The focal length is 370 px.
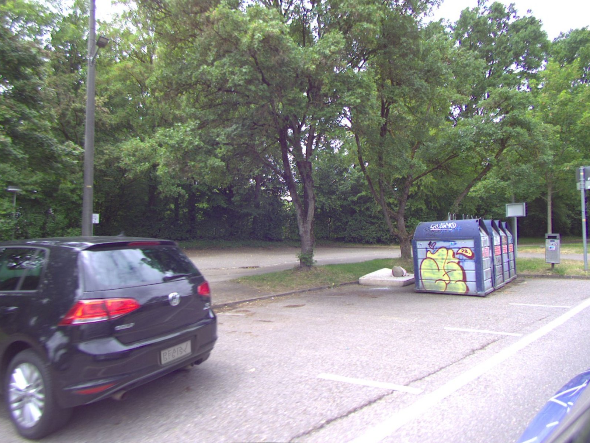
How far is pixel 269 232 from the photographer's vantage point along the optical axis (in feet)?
89.0

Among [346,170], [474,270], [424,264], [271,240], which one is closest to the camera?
[474,270]

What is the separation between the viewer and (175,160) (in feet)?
29.3

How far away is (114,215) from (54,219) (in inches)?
220

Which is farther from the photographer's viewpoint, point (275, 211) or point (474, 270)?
point (275, 211)

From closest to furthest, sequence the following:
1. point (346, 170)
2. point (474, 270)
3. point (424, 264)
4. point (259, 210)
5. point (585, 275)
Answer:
point (474, 270)
point (424, 264)
point (585, 275)
point (259, 210)
point (346, 170)

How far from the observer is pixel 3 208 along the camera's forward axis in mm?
17030

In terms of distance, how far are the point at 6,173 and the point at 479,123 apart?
69.6 feet

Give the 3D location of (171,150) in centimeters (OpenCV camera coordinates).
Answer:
(-303, -166, 876)

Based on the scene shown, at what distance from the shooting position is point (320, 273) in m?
11.3

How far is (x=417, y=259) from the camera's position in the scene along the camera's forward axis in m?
9.13

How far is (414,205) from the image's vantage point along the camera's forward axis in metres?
25.6

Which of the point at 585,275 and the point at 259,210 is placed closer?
the point at 585,275

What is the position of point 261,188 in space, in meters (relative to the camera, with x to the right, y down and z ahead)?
(-2.88, -2.69, 31.27)

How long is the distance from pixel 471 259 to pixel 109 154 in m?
17.8

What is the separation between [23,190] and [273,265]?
13.4 metres

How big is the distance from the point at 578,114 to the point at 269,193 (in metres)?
19.1

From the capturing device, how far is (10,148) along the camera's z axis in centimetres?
892

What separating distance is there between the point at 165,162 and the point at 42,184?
1334 centimetres

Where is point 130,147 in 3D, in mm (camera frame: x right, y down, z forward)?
(-8729, -3771, 18817)

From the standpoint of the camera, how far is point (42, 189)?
59.6 feet

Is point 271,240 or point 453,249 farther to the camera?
point 271,240

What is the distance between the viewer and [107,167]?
2326 centimetres
